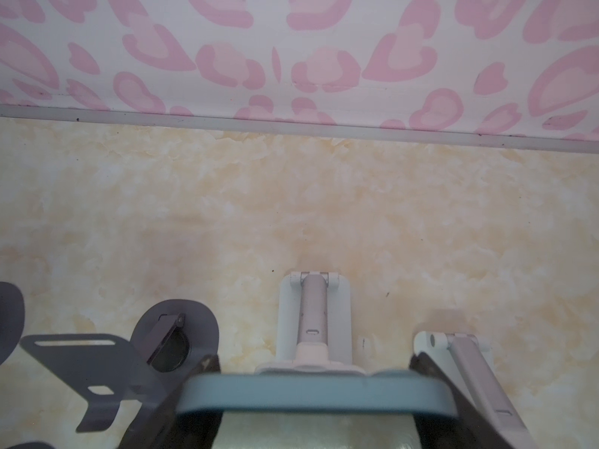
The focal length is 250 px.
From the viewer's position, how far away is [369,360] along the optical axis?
0.218 meters

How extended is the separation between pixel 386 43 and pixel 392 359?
275mm

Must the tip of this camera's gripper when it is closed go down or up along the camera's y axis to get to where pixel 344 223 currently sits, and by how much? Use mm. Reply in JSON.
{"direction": "up", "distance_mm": 52}

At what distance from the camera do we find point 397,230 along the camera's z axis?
0.851 ft

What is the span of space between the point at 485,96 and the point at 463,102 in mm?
21

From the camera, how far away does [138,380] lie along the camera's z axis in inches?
6.41

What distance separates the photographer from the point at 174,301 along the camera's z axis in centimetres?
24.9

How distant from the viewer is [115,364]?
15.2 cm

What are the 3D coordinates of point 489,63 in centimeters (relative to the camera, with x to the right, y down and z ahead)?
(18.8, -14.9, 24.1)

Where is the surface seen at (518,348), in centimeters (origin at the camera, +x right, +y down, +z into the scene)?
(19.5, 10.3, 21.3)

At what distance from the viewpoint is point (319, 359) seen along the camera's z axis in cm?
15.4

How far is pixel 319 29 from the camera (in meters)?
0.238

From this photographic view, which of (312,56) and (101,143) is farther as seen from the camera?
(101,143)

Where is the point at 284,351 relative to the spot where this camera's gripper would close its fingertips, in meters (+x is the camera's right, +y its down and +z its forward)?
(-0.018, 0.052, 0.125)

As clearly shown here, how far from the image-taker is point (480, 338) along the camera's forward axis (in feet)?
0.645

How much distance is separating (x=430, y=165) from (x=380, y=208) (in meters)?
0.080

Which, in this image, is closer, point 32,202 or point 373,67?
point 373,67

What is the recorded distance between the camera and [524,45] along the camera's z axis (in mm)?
223

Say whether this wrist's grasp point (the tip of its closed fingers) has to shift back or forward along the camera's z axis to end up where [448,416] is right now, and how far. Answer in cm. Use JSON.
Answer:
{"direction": "back", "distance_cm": 3.4}

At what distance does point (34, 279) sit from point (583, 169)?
601mm

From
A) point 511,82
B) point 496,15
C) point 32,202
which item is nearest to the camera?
point 496,15

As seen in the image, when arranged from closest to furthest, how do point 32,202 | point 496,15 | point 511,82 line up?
point 496,15 → point 511,82 → point 32,202

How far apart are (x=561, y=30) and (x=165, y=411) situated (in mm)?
361

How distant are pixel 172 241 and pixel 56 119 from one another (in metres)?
0.254

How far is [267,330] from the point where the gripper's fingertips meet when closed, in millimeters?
149

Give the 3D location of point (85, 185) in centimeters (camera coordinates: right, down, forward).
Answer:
(-24.8, -4.2, 30.5)

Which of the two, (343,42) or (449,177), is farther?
(449,177)
